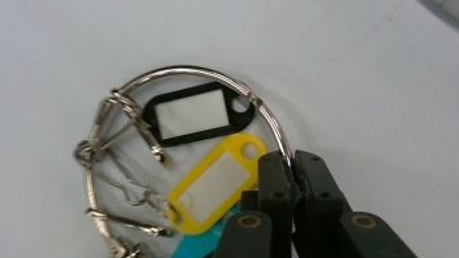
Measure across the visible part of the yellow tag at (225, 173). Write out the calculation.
True size ≈ 4.8 cm
Opposite edges: (173, 224), (261, 140)
Size in the image = √((261 − 173)² + (224 − 140)²) = 122 px
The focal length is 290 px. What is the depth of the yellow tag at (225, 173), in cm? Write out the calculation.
Distance from the camera = focal length × true size ÷ size in the image = 290 × 4.8 ÷ 122 = 11.4 cm
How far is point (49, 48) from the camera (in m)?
0.126
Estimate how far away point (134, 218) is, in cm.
12.4
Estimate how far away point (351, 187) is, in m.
0.112
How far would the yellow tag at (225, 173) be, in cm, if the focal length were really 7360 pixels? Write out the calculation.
Distance from the camera = focal length × true size ÷ size in the image = 7360 × 4.8 ÷ 122 = 289.6 cm
